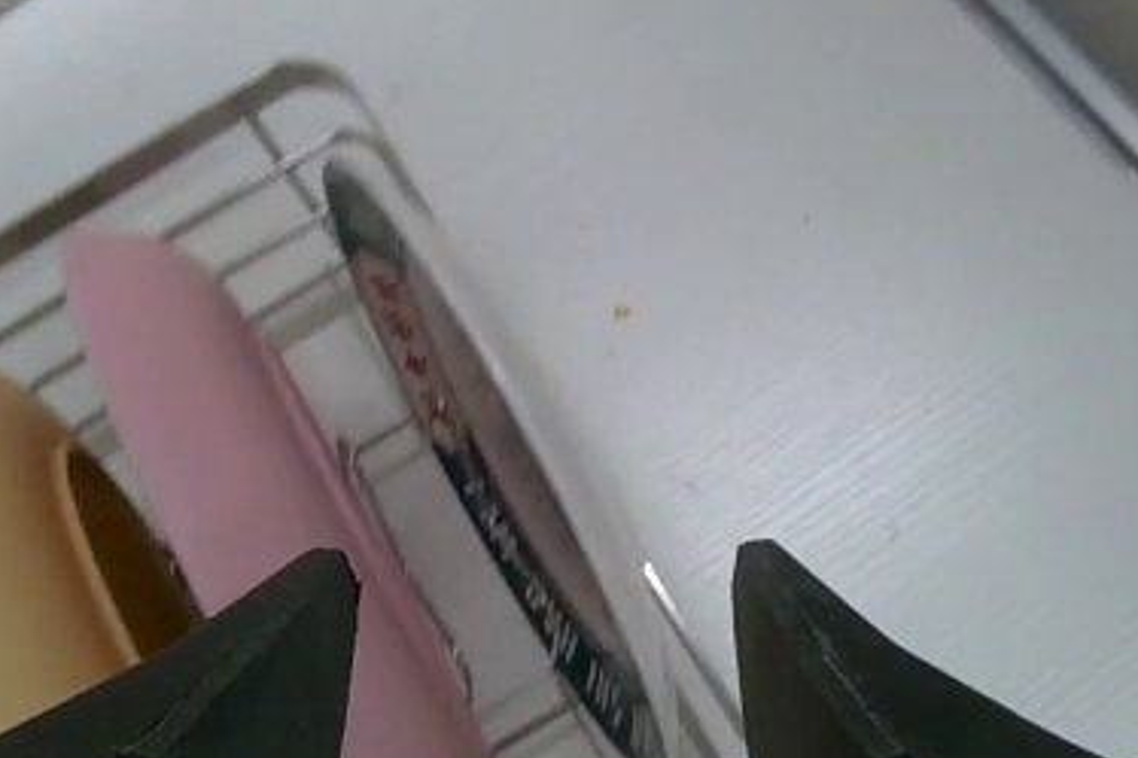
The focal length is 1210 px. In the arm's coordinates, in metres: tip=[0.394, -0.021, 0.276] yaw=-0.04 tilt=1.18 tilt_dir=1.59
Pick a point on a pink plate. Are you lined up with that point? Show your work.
Pink plate: at (244, 479)
Where the gripper would land if it went straight down: (684, 704)
Error right in the picture ≈ -0.062 m
Error up in the picture ≈ 0.028 m
Picture right, in the arm's axes = (cos(yaw), sin(yaw)) = (cos(-0.04), sin(-0.04)) = (0.999, -0.040)
Picture up, in the arm's axes = (-sin(yaw), cos(yaw)) = (0.040, 0.999)
Move = error right × picture right + error up × picture up = -0.062 × (0.999, -0.040) + 0.028 × (0.040, 0.999) = (-0.061, 0.030) m
Goal = tip + move = (0.394, -0.021) + (-0.061, 0.030) = (0.333, 0.009) m
Length of the move = √((-0.061)² + 0.030²) = 0.068 m
Lined up (within 0.02 m)? 0.068 ≥ 0.02, so no
